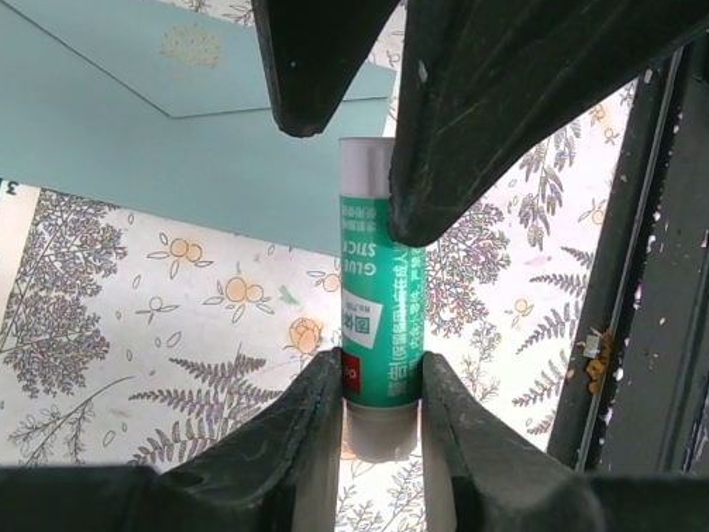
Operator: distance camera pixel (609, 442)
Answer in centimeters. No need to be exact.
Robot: 35 centimeters
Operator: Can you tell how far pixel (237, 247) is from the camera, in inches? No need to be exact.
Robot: 13 inches
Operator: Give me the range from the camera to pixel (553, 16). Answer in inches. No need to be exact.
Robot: 4 inches
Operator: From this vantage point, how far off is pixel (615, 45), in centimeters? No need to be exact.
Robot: 11 centimeters
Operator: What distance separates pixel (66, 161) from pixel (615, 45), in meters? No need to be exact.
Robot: 0.29 meters
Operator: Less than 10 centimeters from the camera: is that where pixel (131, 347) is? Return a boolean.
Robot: False
